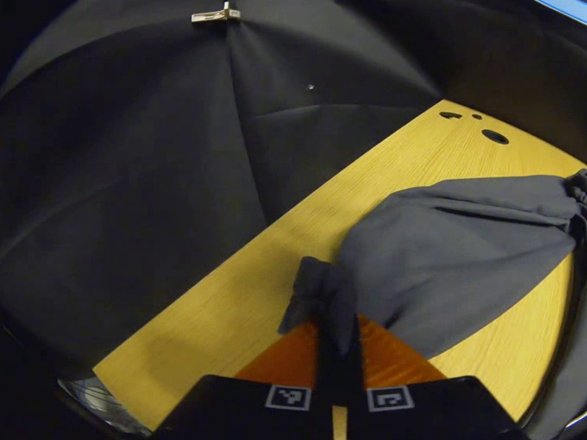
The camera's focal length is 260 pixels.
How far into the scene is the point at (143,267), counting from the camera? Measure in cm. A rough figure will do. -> Roughly 50 centimetres.
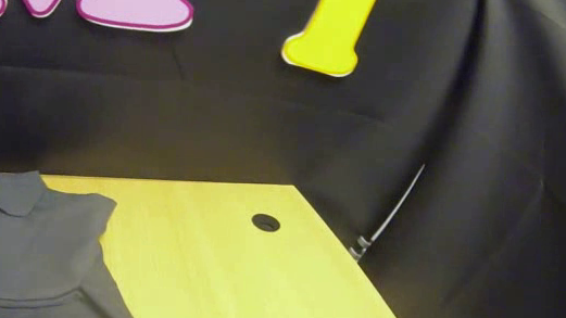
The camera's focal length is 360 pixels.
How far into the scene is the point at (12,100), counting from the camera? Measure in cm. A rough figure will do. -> Roughly 38 centimetres.
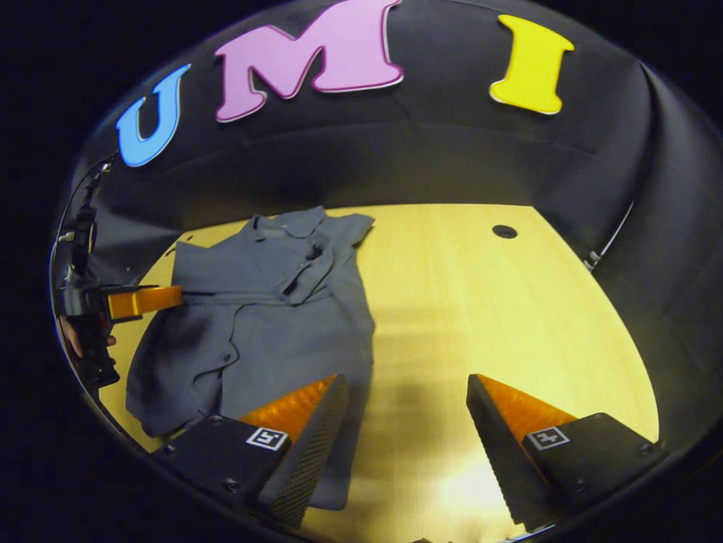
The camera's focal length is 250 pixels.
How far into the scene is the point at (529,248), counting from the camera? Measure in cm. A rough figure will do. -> Roughly 38 centimetres.
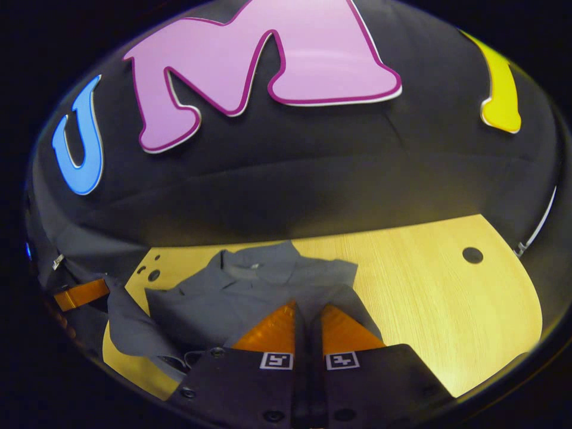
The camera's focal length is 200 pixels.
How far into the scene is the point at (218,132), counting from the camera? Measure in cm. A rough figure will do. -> Roughly 22 centimetres.
